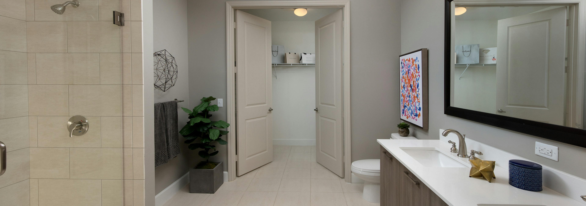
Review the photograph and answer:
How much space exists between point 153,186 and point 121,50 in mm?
916

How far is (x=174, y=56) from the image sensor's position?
8.69 ft

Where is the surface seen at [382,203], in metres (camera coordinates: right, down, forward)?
(0.72, 0.80, 2.00)

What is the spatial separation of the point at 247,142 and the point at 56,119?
2.08 metres

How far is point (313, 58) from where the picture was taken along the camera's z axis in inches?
181

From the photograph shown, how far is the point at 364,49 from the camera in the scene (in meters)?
2.91

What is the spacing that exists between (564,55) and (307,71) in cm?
389

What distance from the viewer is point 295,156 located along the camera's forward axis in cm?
418

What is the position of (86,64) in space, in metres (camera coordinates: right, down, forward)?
(-1.09, -0.20, 1.33)

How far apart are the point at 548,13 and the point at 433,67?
1.05 metres

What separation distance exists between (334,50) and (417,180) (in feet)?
6.82

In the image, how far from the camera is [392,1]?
288 cm

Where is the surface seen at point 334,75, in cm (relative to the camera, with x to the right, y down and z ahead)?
(52, -35, 313)

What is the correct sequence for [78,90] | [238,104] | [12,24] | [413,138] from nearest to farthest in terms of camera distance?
[12,24], [78,90], [413,138], [238,104]

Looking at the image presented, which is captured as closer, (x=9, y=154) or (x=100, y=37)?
(x=9, y=154)

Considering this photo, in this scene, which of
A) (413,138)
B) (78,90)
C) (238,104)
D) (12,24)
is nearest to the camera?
(12,24)

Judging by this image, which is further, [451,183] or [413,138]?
[413,138]

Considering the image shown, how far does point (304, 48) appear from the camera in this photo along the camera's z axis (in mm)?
4789

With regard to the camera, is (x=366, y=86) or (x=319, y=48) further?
(x=319, y=48)

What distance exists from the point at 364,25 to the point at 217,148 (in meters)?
2.28

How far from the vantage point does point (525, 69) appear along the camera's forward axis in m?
1.23

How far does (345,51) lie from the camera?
290 centimetres

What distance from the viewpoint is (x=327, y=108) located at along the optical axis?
332cm
